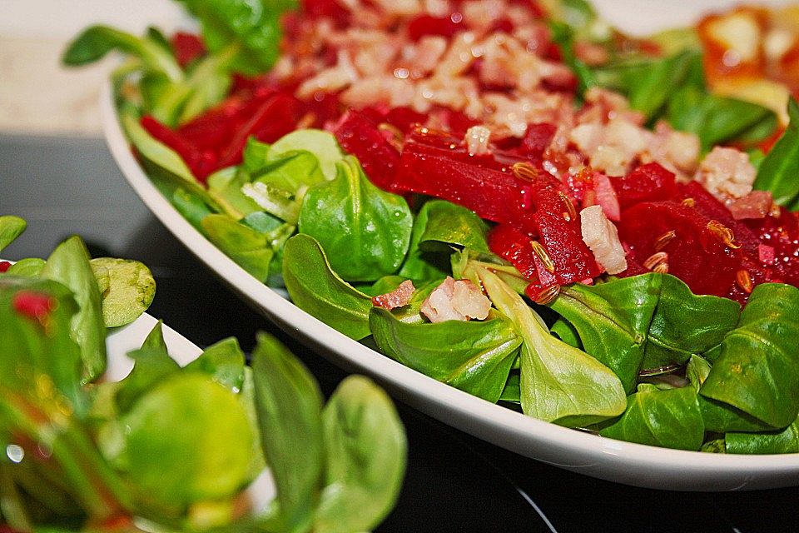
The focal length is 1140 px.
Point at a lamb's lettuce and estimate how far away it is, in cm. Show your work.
Location: (555, 368)
Endpoints: (477, 268), (600, 420)
Span in the image = sqrt((600 - 477)^2 + (420 - 268)^2) = 196 px
Real span ≈ 4.2 cm
Distance from the camera = focal length * real span / span in the image = 1140 * 4.2 / 196 = 24.4 cm
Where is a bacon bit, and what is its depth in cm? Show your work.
Location: (456, 301)
Endpoints: (422, 304), (489, 300)
Span in the image = sqrt((489 - 422)^2 + (304 - 300)^2) = 67 px
Real span ≈ 1.5 cm
Distance from the camera = focal length * real span / span in the image = 1140 * 1.5 / 67 = 25.5 cm
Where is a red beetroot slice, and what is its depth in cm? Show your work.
Location: (464, 180)
Endpoints: (402, 151), (533, 223)
Span in the image = sqrt((533 - 402)^2 + (223 - 151)^2) = 149 px
Real span ≈ 3.5 cm
Distance from the camera = focal length * real span / span in the image = 1140 * 3.5 / 149 = 26.8 cm
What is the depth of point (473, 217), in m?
0.269
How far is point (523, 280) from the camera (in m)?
0.262
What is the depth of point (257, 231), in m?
0.282
